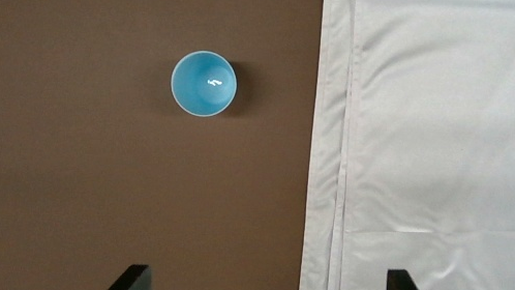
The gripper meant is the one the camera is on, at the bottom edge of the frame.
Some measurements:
Q1. how far should the hand go to the side and up or down to be in front of the blue cup
[A] right 11.6 cm and down 10.1 cm [B] right 11.6 cm and up 10.1 cm [C] left 11.6 cm and down 10.1 cm [D] left 11.6 cm and up 10.1 cm
A1. D

Q2. Robot self-check: advance 70 cm in gripper direction; still short of the blue cup?
[A] No [B] Yes
A2. A

